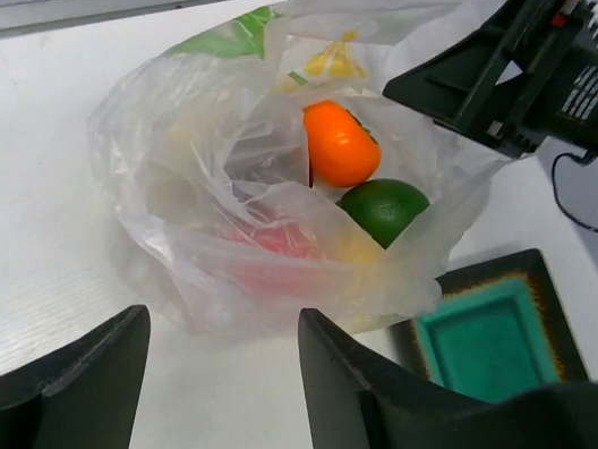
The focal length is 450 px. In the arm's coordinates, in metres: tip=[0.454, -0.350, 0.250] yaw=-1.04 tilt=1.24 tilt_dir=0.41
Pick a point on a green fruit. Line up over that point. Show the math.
Green fruit: pixel (383, 208)
Spot straight below the gripper: (141, 373)
Offset right in the image ≈ 0.180 m
Offset up in the image ≈ 0.135 m
Image right, in the arm's axes = (cos(yaw), sin(yaw)) = (cos(-1.04), sin(-1.04)) = (0.506, -0.862)
Image up, in the arm's axes = (-sin(yaw), cos(yaw)) = (0.862, 0.506)
Move = offset right × image right + offset up × image up = 0.180 × (0.506, -0.862) + 0.135 × (0.862, 0.506) = (0.207, -0.087) m
Goal = tip + move = (0.454, -0.350) + (0.207, -0.087) = (0.661, -0.437) m
Distance to move = √(0.207² + (-0.087)²) = 0.225 m
Lined up before the move (within 0.02 m)? 0.225 ≥ 0.02, so no
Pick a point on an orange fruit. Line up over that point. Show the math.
Orange fruit: pixel (341, 143)
Spot straight below the gripper: (141, 373)
Offset right in the image ≈ 0.141 m
Offset up in the image ≈ 0.184 m
Image right, in the arm's axes = (cos(yaw), sin(yaw)) = (cos(-1.04), sin(-1.04)) = (0.506, -0.862)
Image up, in the arm's axes = (-sin(yaw), cos(yaw)) = (0.862, 0.506)
Move = offset right × image right + offset up × image up = 0.141 × (0.506, -0.862) + 0.184 × (0.862, 0.506) = (0.230, -0.028) m
Goal = tip + move = (0.454, -0.350) + (0.230, -0.028) = (0.684, -0.378) m
Distance to move = √(0.230² + (-0.028)²) = 0.232 m
Lined up before the move (within 0.02 m)? 0.232 ≥ 0.02, so no
